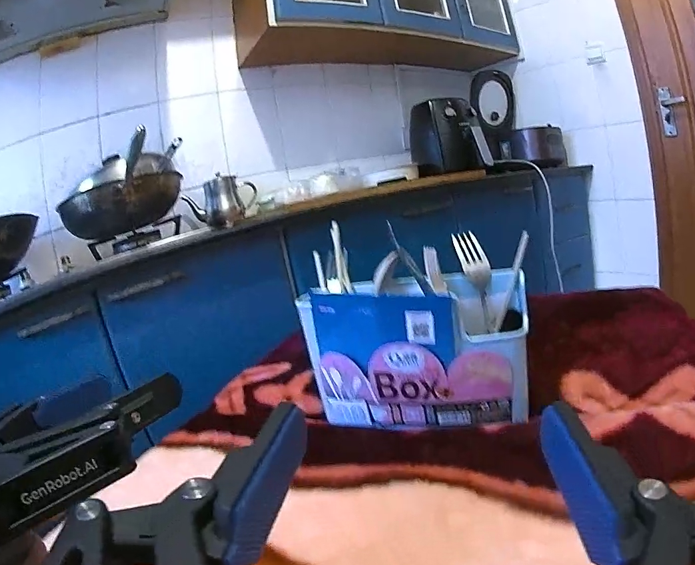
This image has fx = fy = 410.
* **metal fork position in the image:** (472,266)
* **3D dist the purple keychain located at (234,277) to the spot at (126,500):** Not visible.
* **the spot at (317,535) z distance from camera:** 22 centimeters.
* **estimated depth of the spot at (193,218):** 117 centimeters.
